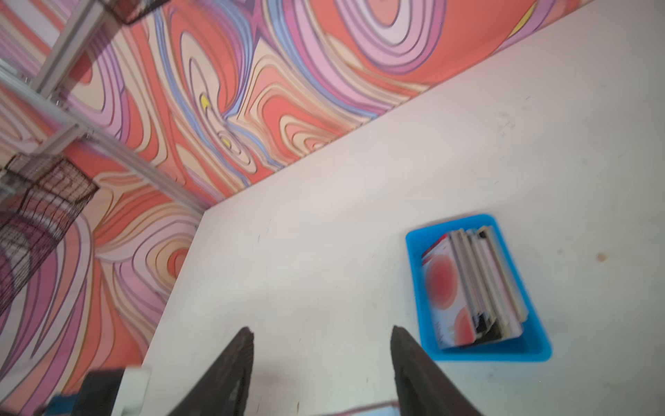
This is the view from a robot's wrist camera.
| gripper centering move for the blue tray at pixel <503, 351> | Right: 156 mm, down: 100 mm. |
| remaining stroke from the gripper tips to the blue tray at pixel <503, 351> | 59 mm. |
